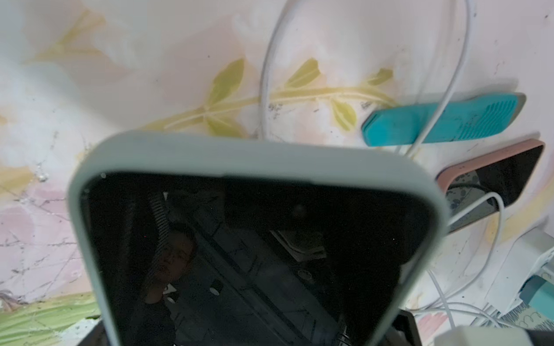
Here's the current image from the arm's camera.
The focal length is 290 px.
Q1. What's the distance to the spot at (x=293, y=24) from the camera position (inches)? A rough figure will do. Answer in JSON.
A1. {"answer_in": 6}

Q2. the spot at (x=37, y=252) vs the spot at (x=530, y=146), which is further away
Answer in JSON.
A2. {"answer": "spot at (x=530, y=146)"}

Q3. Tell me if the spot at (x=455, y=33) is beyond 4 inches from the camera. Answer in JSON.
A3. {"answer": true}

